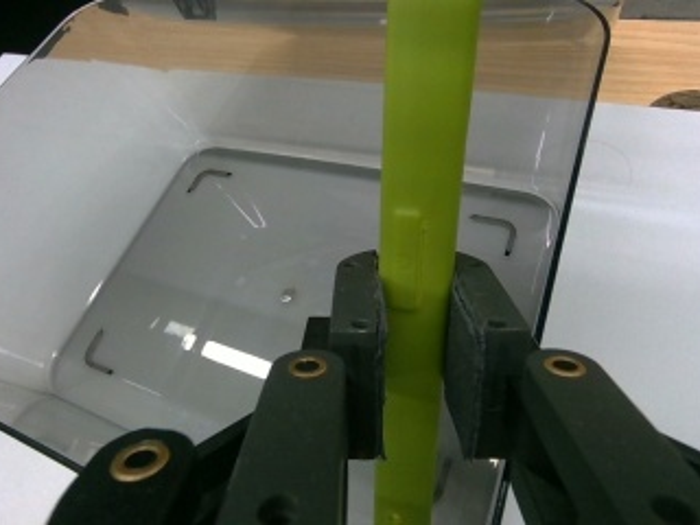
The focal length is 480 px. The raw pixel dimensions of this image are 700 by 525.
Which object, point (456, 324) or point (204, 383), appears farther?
point (204, 383)

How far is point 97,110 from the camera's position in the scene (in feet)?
0.79

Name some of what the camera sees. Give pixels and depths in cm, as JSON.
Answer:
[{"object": "phone", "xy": [425, 219], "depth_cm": 8.4}]

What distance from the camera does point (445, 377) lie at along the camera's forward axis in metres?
0.10

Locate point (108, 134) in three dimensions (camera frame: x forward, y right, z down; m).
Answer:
(0.250, -0.125, -0.066)

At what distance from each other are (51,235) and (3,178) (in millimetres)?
34

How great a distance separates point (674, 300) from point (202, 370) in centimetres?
20.4

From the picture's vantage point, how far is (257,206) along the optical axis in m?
0.27

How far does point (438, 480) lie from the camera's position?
0.17 m

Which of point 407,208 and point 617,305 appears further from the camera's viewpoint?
point 617,305

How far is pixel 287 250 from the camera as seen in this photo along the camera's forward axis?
245 millimetres

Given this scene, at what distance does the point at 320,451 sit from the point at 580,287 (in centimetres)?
17.3

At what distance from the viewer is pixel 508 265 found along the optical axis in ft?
0.68

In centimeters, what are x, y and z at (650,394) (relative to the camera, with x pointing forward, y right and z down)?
(16.8, 11.0, 4.8)

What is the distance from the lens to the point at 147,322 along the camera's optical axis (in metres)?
0.25

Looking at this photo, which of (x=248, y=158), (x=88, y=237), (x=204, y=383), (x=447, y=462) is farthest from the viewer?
(x=248, y=158)

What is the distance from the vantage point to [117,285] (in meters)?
0.26

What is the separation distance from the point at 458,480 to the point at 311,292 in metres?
0.10
